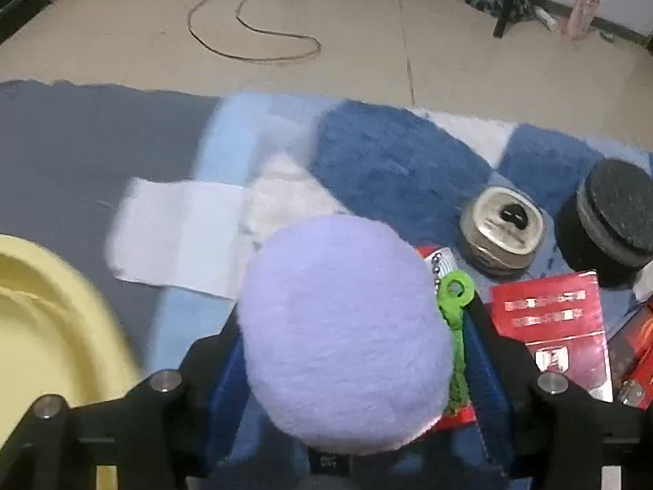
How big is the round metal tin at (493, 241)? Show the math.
Actual size ≈ 4.6 cm
Endpoints: (480, 270), (519, 191)
Size in pixels = √((519 - 480)² + (270 - 191)²) = 88 px
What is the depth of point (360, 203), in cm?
23.2
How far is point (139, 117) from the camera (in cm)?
26.2
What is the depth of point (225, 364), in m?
0.08
